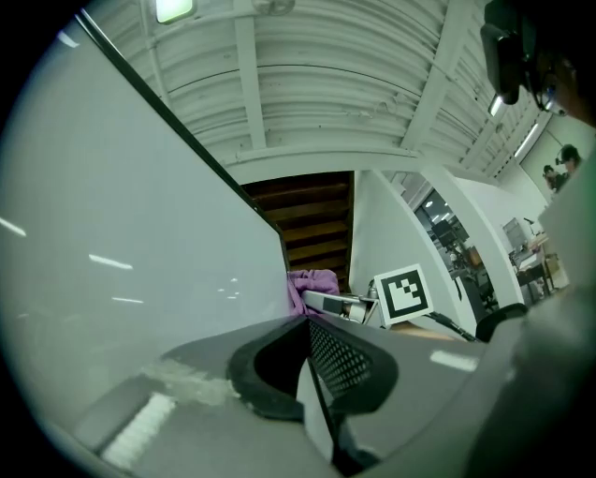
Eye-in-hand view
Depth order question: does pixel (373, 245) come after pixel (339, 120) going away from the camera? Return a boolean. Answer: true
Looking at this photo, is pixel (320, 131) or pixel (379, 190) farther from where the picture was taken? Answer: I think pixel (379, 190).
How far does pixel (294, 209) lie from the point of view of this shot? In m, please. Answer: Depth: 1.60 m.
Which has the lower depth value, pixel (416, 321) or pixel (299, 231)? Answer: Pixel (416, 321) is closer.
